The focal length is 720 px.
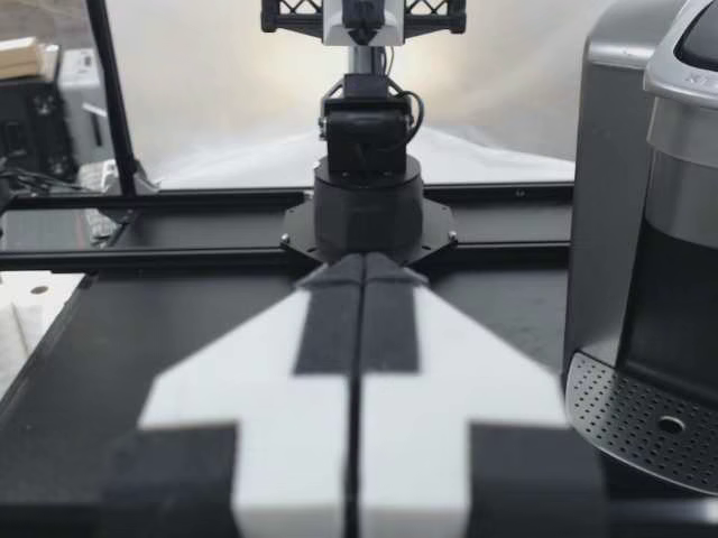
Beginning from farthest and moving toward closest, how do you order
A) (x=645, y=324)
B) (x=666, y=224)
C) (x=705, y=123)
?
(x=645, y=324) → (x=666, y=224) → (x=705, y=123)

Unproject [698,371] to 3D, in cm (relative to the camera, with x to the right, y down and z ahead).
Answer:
(26.2, 7.1, 54.5)

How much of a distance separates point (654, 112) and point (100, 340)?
0.524 m

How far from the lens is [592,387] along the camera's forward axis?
1.870 feet

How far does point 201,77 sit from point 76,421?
579 millimetres

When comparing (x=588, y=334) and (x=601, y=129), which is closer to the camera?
(x=601, y=129)

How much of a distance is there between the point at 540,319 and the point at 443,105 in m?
0.535

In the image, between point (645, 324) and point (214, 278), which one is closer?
point (645, 324)

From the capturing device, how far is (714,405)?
0.542 metres

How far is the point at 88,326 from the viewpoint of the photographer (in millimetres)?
710

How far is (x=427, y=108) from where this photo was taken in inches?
45.07

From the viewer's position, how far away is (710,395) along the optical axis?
21.45 inches

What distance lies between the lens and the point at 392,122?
2.386 feet

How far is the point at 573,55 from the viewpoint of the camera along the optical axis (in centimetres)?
101.2

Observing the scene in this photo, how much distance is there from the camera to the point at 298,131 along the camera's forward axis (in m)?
1.087

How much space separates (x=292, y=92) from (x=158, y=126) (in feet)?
0.653

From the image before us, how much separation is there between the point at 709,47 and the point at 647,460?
0.894ft

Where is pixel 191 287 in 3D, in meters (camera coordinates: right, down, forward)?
(-0.178, 0.009, 0.774)

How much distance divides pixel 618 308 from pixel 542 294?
0.186 meters

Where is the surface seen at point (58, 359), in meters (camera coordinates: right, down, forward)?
(-0.275, 0.074, 0.662)

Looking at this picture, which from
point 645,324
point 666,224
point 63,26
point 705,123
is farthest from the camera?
point 63,26

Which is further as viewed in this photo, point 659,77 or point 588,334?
point 588,334

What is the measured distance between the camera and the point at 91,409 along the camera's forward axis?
598mm
